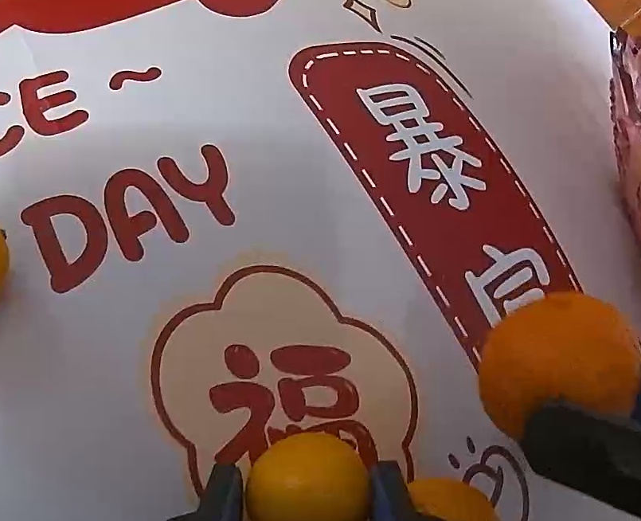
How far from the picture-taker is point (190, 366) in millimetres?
132

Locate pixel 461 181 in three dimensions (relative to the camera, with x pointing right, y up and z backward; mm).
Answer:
(63, 37, -213)

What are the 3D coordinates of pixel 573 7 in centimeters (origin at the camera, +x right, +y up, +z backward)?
(28.3, 30.1, -45.0)

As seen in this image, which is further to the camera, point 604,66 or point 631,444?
point 604,66

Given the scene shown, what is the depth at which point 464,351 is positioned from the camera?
173 millimetres

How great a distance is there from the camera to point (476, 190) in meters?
0.215

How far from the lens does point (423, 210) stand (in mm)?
194

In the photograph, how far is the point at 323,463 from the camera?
10.5cm

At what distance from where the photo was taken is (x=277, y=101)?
0.189 metres

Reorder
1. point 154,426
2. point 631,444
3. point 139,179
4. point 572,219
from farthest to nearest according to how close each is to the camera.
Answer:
point 572,219, point 139,179, point 154,426, point 631,444

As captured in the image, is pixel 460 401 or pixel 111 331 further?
pixel 460 401

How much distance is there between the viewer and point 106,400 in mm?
118

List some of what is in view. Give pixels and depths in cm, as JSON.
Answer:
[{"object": "worktop", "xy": [111, 54], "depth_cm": 16.9}]

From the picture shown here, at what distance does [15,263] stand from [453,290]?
0.152 metres

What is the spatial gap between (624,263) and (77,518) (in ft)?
0.976

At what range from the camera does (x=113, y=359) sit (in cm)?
12.4

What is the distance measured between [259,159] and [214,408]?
89mm

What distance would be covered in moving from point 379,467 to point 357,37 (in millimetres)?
205
